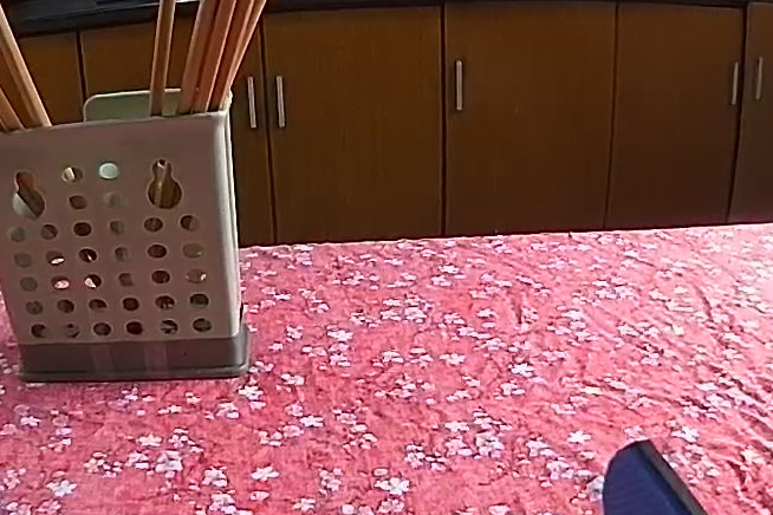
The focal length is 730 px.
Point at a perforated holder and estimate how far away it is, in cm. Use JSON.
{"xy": [110, 221], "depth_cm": 35.2}
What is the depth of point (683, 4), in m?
1.49
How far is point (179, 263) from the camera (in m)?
0.36
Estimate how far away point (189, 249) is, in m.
0.36
